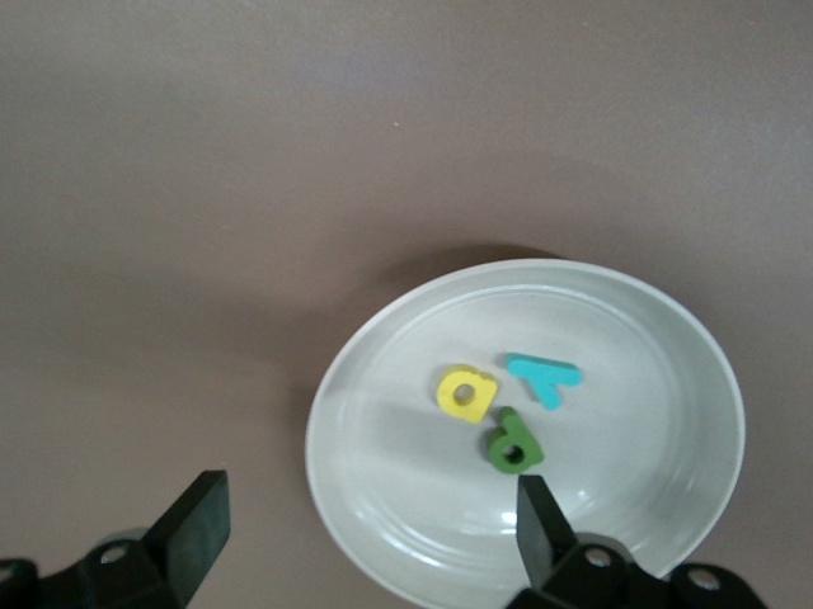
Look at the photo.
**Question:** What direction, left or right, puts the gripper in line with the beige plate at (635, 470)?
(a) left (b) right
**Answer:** (b) right

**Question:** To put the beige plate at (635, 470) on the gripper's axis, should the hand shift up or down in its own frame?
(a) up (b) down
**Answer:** (b) down

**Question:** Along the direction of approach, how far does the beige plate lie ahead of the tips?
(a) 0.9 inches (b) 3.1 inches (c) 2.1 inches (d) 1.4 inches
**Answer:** (b) 3.1 inches

